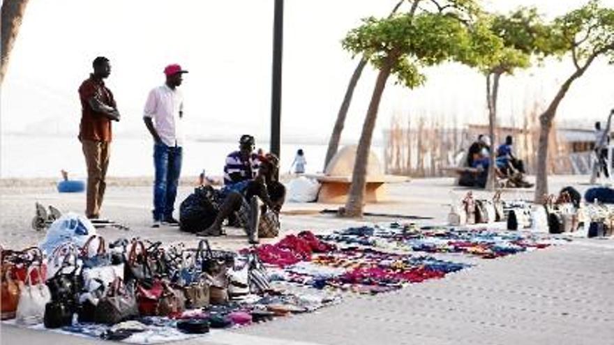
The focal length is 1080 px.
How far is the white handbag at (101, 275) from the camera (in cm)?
696.5
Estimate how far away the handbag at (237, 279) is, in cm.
771.1
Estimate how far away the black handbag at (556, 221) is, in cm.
1395.3
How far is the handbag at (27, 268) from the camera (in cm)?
696.1
